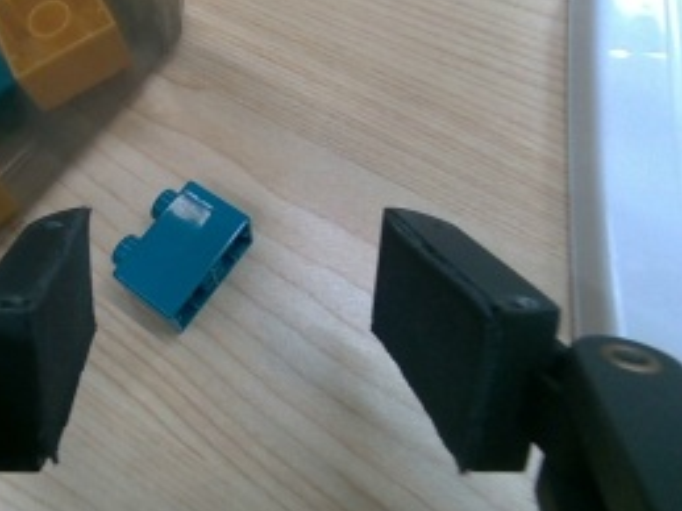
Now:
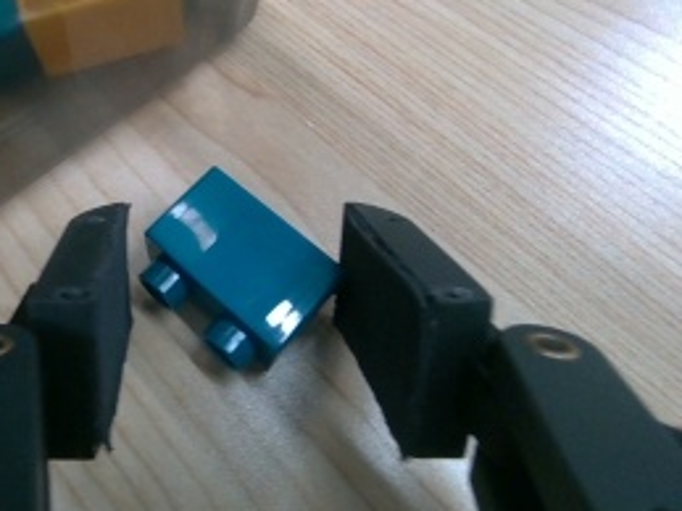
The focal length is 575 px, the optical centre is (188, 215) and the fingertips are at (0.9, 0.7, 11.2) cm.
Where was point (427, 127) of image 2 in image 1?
[327, 82]
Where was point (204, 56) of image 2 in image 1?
[152, 69]
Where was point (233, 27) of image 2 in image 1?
[167, 43]
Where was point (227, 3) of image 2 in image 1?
[159, 26]
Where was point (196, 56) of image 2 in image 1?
[146, 71]
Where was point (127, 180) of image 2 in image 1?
[116, 172]
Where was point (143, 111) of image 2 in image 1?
[116, 120]
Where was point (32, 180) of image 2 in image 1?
[48, 187]
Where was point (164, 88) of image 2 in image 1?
[128, 100]
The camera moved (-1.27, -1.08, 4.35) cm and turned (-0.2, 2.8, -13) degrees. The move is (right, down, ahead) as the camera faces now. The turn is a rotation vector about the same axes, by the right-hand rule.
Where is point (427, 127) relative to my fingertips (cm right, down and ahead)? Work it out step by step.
Same point in image 1: (327, 82)
Lens distortion: small
Corrected for the turn = (327, 82) rotated by (0.2, -2.8, 13) degrees = (324, 113)
Shift in x = 324 - 427 = -103 px
Pixels from centre = 324 - 188 = 136 px
Depth = (focal length × move right - pixels from centre × move ahead) / shift = (575 × (-1.27) - 136 × 4.35) / (-103) = (-730.25 - 591.6) / (-103) = -1321.85 / (-103) = 12.8 cm
Right of the camera = (x - centre x) × depth / focal length = (427 - 188) × 12.8 / 575 = 5.3 cm
Down from the camera = (y - centre y) × depth / focal length = (127 - 215) × 12.8 / 575 = -2.0 cm
Offset = (right, down, depth) - fingertips = (5.3, -2.0, 12.8) - (0.9, 0.7, 11.2) = (4.4, -2.7, 1.6) cm
Is that point where the fingertips would close? no
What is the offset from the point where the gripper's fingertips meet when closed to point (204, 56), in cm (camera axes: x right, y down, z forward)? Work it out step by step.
Same point in image 1: (152, 69)
Lens distortion: small
Corrected for the turn = (152, 69) rotated by (0.2, -2.8, 13) degrees = (158, 59)
Shift in x = 158 - 204 = -46 px
Pixels from centre = 158 - 188 = -30 px
Depth = (focal length × move right - pixels from centre × move ahead) / shift = (575 × (-1.27) - (-30) × 4.35) / (-46) = (-730.25 - (-130.5)) / (-46) = -599.75 / (-46) = 13.0 cm
Right of the camera = (x - centre x) × depth / focal length = (204 - 188) × 13.0 / 575 = 0.4 cm
Down from the camera = (y - centre y) × depth / focal length = (56 - 215) × 13.0 / 575 = -3.6 cm
Offset = (right, down, depth) - fingertips = (0.4, -3.6, 13.0) - (0.9, 0.7, 11.2) = (-0.5, -4.3, 1.8) cm
Is that point where the fingertips would close? no
